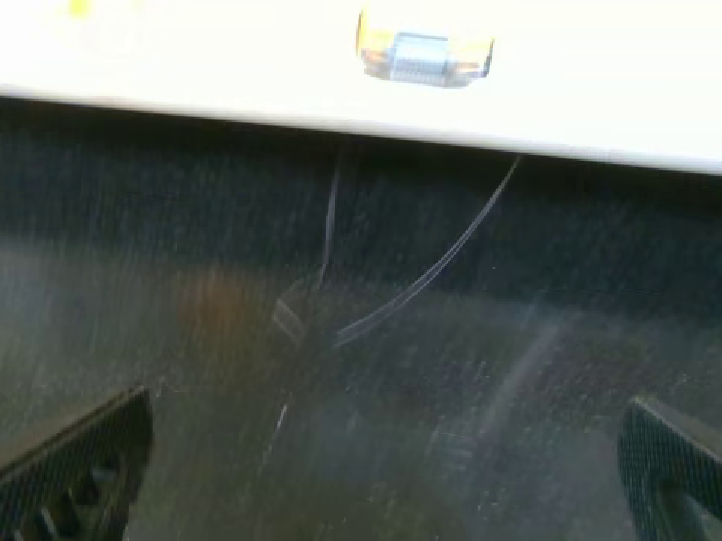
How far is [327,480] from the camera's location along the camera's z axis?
0.22 meters

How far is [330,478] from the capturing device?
0.22m

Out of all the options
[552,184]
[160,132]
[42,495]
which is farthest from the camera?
[160,132]

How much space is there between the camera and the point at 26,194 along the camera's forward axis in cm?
31.4

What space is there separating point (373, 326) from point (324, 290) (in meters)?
0.04

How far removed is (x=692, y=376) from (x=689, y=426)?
0.669ft

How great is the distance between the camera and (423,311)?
0.882ft

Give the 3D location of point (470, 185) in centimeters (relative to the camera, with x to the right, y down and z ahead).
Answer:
(7.2, -5.6, 32.0)

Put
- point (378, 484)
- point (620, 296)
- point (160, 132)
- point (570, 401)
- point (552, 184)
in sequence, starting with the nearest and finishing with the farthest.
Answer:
point (378, 484)
point (570, 401)
point (620, 296)
point (552, 184)
point (160, 132)

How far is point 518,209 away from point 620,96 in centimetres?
9.5

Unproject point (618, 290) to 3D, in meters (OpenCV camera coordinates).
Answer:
(0.148, 0.012, 0.277)

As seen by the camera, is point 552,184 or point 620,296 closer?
point 620,296

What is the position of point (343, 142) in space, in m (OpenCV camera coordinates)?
(-0.012, -0.090, 0.339)

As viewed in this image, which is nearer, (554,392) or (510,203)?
(554,392)

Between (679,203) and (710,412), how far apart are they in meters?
0.14

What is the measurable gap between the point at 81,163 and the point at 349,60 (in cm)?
20.6

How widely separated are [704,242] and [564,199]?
86mm

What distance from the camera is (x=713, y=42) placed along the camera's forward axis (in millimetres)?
248

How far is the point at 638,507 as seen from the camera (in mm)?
92

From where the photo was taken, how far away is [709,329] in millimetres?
264

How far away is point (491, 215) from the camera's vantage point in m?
0.31

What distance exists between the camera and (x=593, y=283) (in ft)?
0.92
